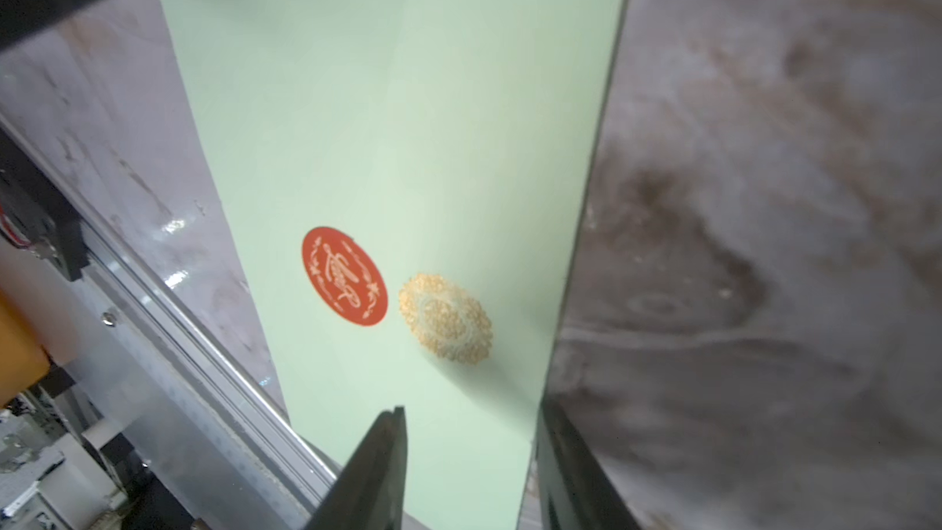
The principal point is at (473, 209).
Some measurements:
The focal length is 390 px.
[request] Determine where the red seal lies with respect to the gripper's fingertips, reporting x, y, z in millimeters with camera axes x right, y up, z backward.
[reply] (-36, 32, -15)
[request] Suppose the camera sits at the origin with axes x right, y up, z backward. Where, in millimeters, is the light green envelope?
[reply] (-13, 32, -67)
